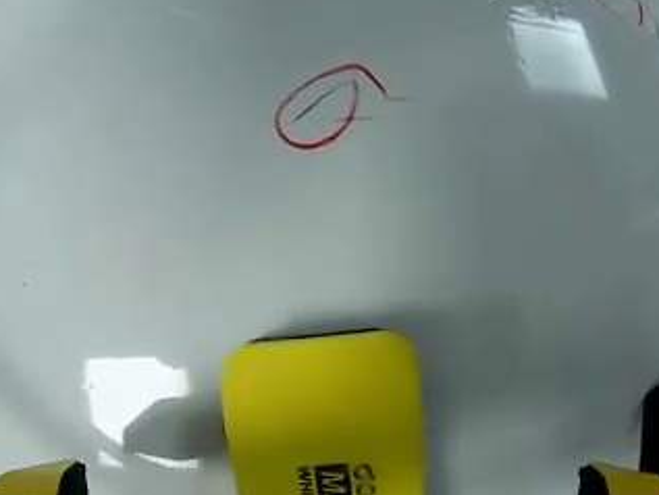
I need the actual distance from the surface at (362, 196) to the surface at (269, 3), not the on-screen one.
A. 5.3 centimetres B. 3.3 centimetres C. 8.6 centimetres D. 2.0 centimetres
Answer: C.
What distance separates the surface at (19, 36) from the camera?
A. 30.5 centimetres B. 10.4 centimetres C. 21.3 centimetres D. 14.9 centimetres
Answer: D.
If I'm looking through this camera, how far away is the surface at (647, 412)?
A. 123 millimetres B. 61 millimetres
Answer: A.
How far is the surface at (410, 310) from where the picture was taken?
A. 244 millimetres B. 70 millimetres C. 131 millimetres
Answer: C.
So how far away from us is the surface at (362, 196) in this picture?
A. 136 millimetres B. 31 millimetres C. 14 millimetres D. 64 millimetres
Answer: A.
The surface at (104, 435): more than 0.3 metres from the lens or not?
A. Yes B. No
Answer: B.
